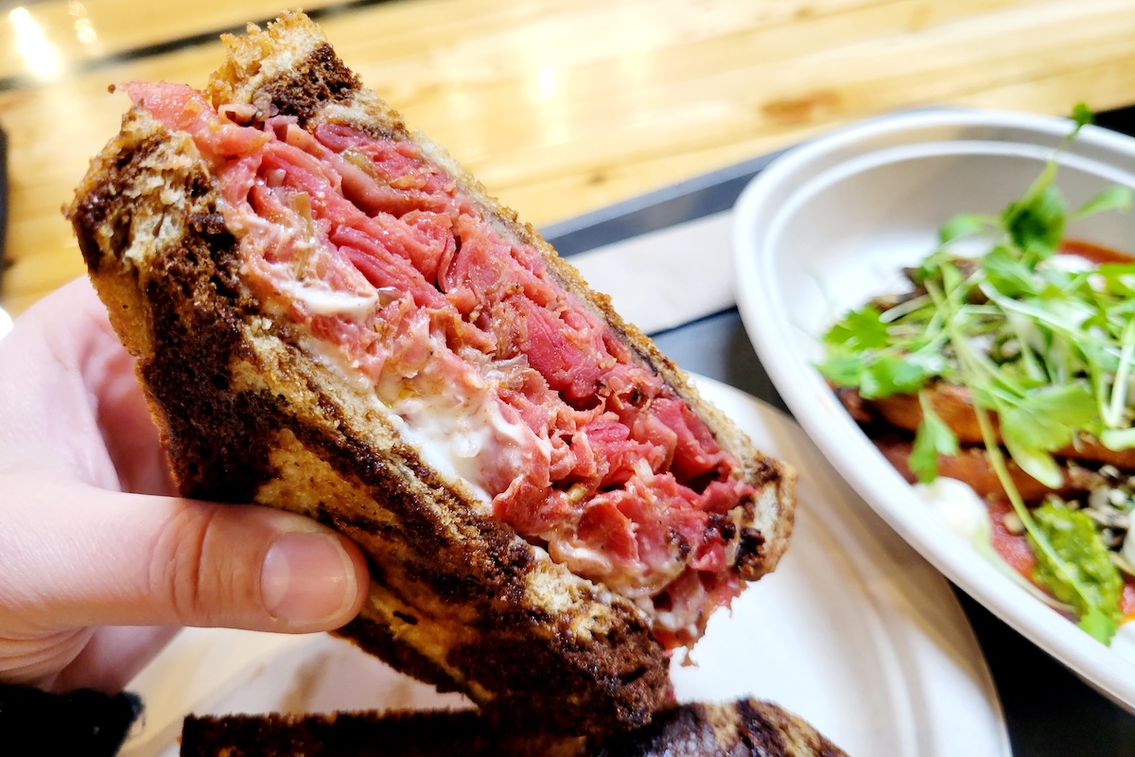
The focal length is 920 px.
Input: Find the distance between the grilled bread crust at (351, 439) and the camera. (in cm)
Output: ~12.8 centimeters
Input: Could you tell me the width of the sliced red meat filling? (in cm)
Output: ~3.4 centimeters
Input: What size is the sliced red meat filling along its longest edge? (in cm)
Output: ~12.5 centimeters
Input: How far is it from the sliced red meat filling at (480, 357) over to the grilled bread crust at (351, 439)? (in cm)
Output: ~2.6 centimeters
Input: Before I go further, how long is the grilled bread crust at (351, 439)? (in cm)
Output: ~11.6 centimeters
Input: Checking: how far is the sandwich half at (419, 388) from my camera right now? (in cm)
Output: ~13.8 centimeters
